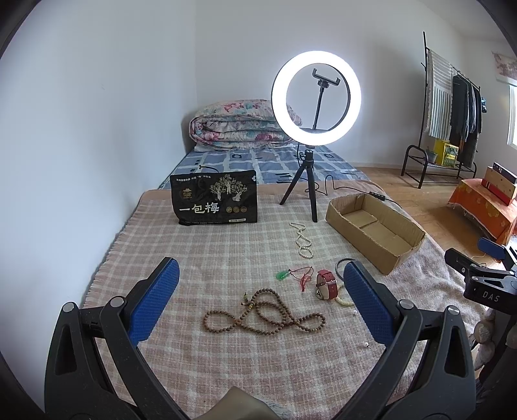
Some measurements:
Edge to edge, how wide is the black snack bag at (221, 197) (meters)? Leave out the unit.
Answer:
0.141
